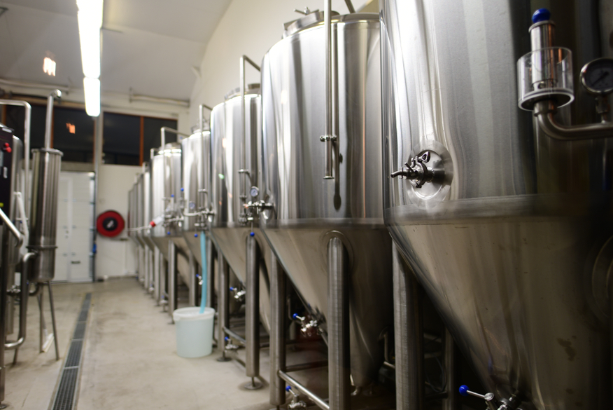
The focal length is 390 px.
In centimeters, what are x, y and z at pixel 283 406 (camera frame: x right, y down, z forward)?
(-13, 108, 204)

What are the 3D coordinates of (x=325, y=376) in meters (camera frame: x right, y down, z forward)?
(0.12, 1.12, 2.53)

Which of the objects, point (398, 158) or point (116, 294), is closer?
point (398, 158)

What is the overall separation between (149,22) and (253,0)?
274 centimetres

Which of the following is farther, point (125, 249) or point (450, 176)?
point (125, 249)

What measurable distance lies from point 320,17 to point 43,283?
2969 mm

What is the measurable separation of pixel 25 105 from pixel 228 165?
1.89m

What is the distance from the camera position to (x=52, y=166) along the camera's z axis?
3.14 meters

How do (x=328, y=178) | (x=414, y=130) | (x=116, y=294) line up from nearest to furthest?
(x=414, y=130)
(x=328, y=178)
(x=116, y=294)

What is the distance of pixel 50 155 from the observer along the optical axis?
10.3 ft

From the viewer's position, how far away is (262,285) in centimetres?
250

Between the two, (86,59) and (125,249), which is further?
(125,249)

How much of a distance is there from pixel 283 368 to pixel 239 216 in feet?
3.10

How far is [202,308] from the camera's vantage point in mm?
2997

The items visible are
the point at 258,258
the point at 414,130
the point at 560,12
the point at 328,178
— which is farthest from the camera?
the point at 258,258

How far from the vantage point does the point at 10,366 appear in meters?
2.74

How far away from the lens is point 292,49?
168cm

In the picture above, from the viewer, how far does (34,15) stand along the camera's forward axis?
5.70m

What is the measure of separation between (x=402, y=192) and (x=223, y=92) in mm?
4884

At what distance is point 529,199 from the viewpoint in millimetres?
751

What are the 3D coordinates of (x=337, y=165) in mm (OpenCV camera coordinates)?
(116, -146, 1462)

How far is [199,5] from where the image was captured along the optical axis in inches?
224

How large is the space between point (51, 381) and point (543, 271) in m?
2.92
